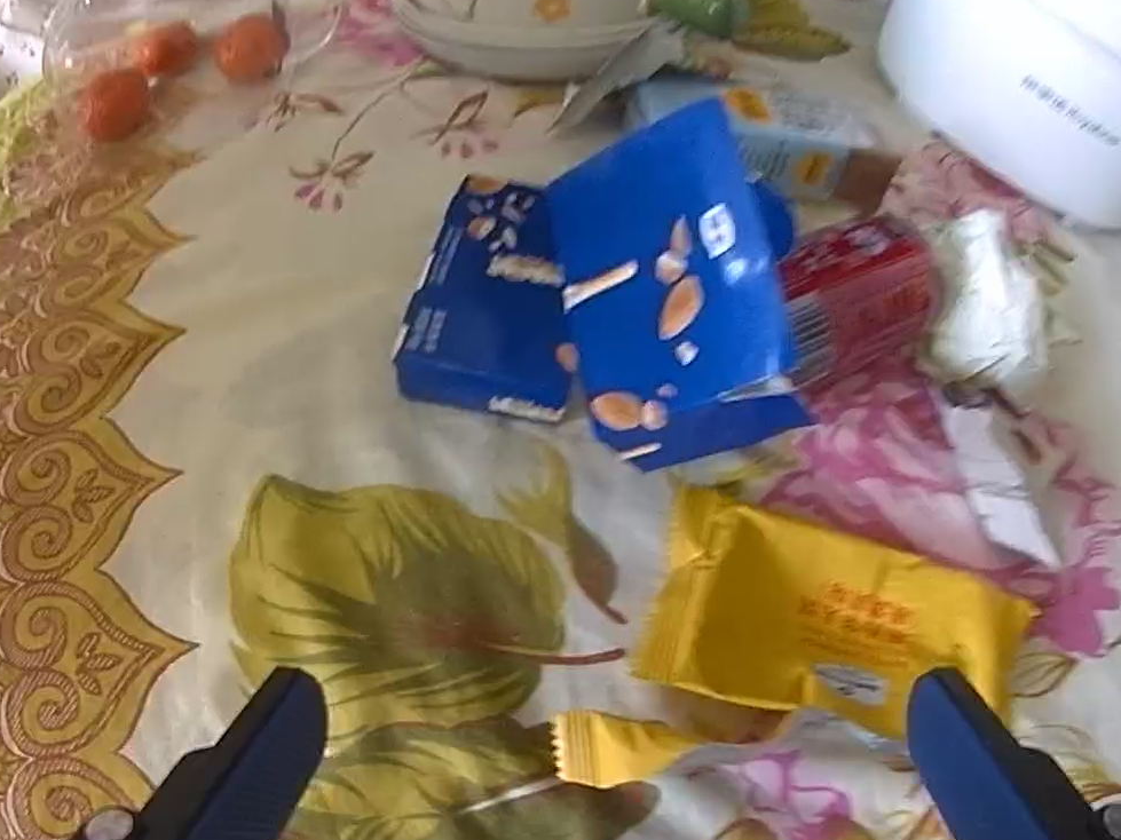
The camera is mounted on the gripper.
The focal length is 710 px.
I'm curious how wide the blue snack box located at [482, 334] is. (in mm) Something like 48 mm.
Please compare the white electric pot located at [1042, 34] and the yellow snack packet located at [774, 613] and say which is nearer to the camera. The nearer one is the yellow snack packet.
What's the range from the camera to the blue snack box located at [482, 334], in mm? 215 mm or so.
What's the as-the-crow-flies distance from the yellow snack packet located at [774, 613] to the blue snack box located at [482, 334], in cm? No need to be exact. Somewhere around 12 cm.
